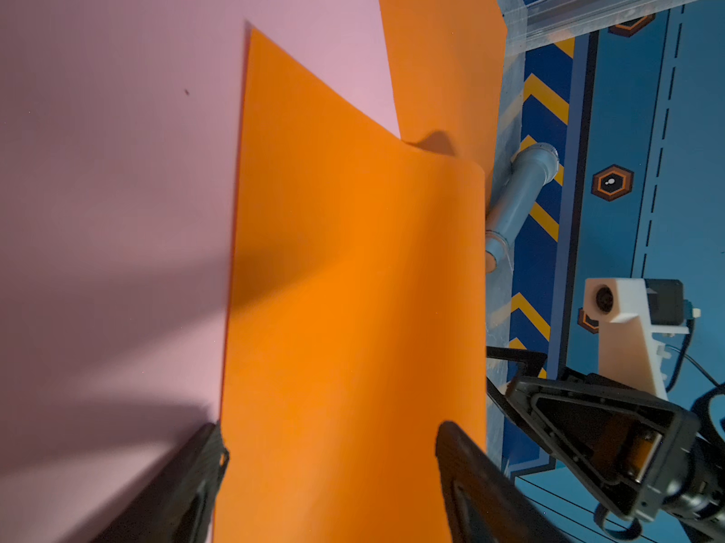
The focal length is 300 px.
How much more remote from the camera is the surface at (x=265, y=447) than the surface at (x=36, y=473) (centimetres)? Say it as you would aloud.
Five centimetres
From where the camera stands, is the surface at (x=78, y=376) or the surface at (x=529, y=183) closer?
The surface at (x=78, y=376)
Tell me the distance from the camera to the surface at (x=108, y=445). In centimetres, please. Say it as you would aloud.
Seven centimetres
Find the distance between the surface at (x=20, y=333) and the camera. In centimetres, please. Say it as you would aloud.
Five centimetres
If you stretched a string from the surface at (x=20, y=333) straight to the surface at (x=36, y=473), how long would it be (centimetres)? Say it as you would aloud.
Three centimetres
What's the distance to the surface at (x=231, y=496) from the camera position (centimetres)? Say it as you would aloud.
Ten centimetres
